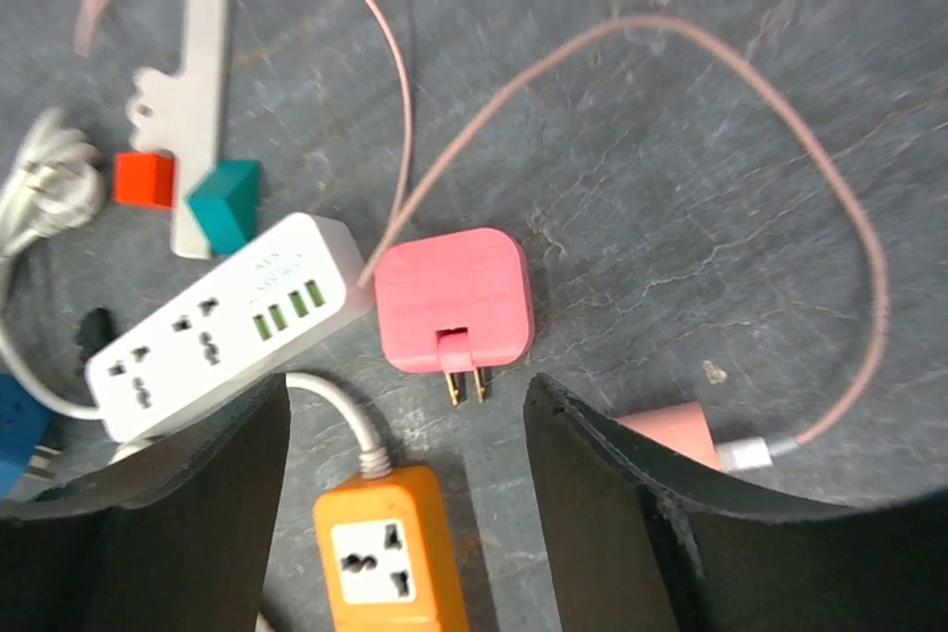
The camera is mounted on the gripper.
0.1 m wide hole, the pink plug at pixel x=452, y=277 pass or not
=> Yes
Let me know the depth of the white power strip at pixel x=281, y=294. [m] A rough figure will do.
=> About 0.25 m
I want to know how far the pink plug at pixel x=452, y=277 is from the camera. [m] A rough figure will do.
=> About 0.24 m
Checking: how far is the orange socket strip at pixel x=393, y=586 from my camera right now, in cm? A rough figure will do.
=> About 24 cm
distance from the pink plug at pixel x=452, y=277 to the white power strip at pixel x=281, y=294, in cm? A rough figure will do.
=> About 8 cm
